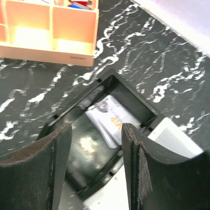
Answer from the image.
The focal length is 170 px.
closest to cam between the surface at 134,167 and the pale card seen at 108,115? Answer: surface at 134,167
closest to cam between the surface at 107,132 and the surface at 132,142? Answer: surface at 132,142
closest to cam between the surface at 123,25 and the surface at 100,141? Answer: surface at 100,141
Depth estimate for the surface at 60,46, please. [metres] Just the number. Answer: 0.377
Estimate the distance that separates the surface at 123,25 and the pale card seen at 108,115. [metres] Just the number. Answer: 0.243
